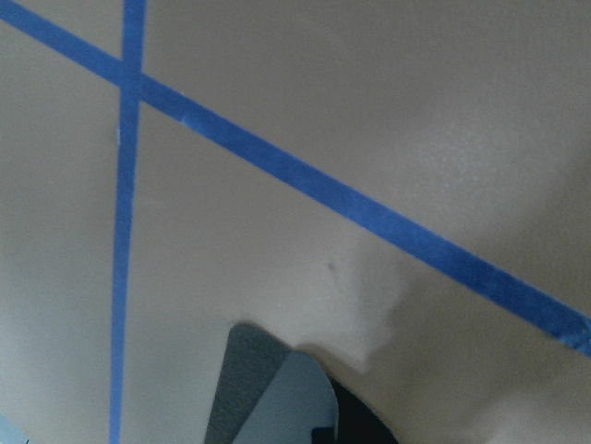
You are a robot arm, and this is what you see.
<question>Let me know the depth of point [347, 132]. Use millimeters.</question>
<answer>About 125 mm.</answer>
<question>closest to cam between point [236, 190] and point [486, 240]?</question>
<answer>Point [486, 240].</answer>
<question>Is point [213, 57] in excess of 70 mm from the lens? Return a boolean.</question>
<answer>True</answer>
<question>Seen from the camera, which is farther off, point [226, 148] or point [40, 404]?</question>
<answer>Point [40, 404].</answer>
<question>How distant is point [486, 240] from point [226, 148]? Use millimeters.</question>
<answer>About 88 mm.</answer>
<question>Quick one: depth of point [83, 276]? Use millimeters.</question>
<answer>About 233 mm.</answer>
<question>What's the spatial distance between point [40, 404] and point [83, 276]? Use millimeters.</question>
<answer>About 198 mm.</answer>
